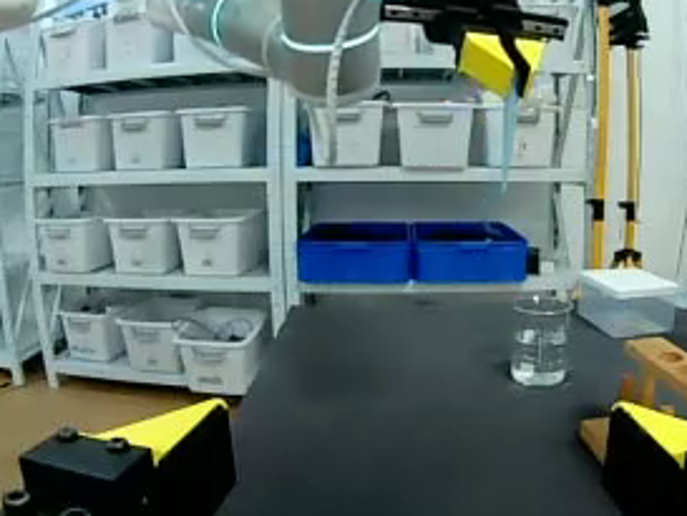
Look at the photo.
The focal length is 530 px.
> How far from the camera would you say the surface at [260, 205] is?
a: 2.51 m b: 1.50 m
a: 2.51 m
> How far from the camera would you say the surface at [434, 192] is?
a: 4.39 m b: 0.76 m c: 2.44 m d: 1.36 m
c: 2.44 m
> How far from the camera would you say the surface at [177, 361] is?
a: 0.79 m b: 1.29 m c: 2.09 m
c: 2.09 m
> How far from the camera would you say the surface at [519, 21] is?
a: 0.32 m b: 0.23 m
a: 0.32 m
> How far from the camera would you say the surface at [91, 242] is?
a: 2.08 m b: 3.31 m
a: 2.08 m
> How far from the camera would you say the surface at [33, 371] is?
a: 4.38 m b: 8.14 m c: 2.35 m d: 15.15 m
c: 2.35 m
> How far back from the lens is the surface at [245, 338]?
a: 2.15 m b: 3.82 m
a: 2.15 m
